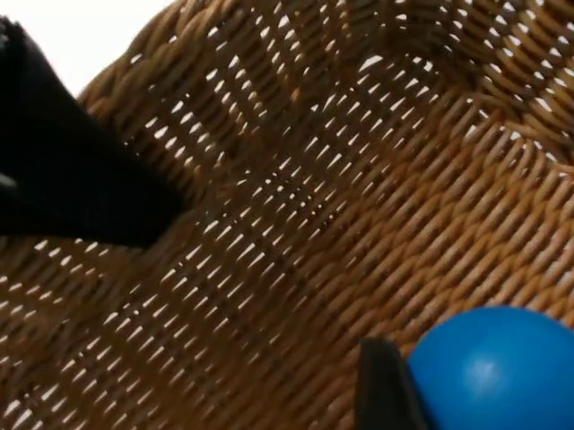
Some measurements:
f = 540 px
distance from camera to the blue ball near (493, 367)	0.102 m
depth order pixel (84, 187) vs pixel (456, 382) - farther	pixel (84, 187)
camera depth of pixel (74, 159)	0.150 m
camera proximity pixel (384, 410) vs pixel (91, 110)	pixel (384, 410)
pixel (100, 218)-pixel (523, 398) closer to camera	pixel (523, 398)
